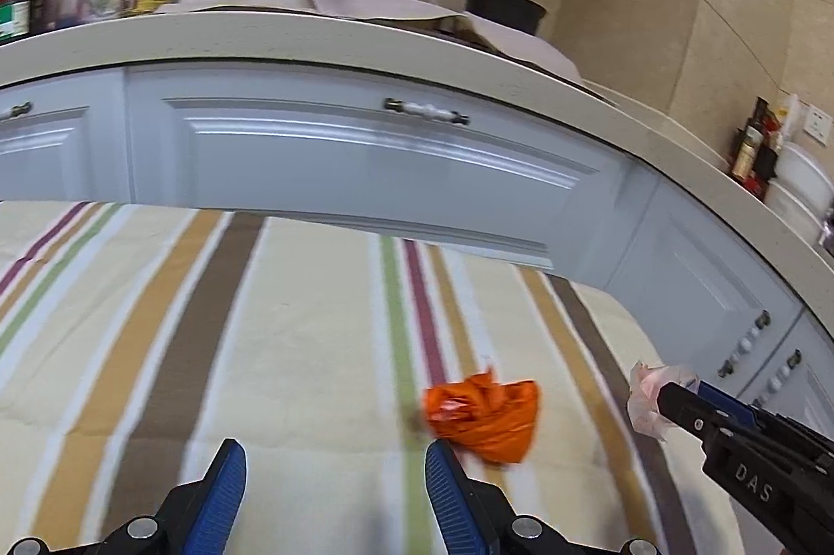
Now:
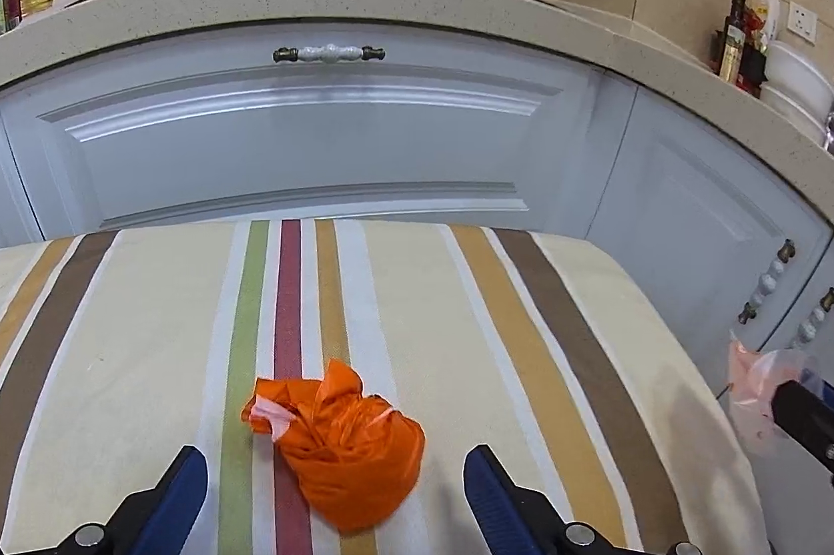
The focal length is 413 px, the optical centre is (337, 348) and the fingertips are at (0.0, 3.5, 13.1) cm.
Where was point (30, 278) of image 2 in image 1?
[187, 234]
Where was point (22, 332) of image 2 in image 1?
[194, 273]
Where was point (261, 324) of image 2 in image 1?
[405, 305]
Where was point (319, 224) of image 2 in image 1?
[429, 246]
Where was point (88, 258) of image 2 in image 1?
[244, 230]
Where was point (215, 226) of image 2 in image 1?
[351, 231]
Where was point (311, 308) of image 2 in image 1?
[436, 301]
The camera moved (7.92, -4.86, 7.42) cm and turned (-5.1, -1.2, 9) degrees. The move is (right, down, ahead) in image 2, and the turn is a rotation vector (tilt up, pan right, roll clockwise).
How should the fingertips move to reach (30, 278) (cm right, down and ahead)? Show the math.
Same point in image 1: (187, 234)
Lens distortion: too large to triangulate
Depth ≈ 21.6 cm
Right of the camera ≈ -20.5 cm
Down from the camera ≈ -4.6 cm
Offset = (right, down, depth) - fingertips = (-20.5, -4.6, 21.6) - (0.0, 3.5, 13.1) = (-20.5, -8.1, 8.5) cm
Is that point where the fingertips would close? no
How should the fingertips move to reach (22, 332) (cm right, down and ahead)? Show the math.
Same point in image 1: (194, 273)
Lens distortion: too large to triangulate
Depth ≈ 18.4 cm
Right of the camera ≈ -17.9 cm
Down from the camera ≈ -0.9 cm
Offset = (right, down, depth) - fingertips = (-17.9, -0.9, 18.4) - (0.0, 3.5, 13.1) = (-17.9, -4.4, 5.3) cm
Is that point where the fingertips would close? no
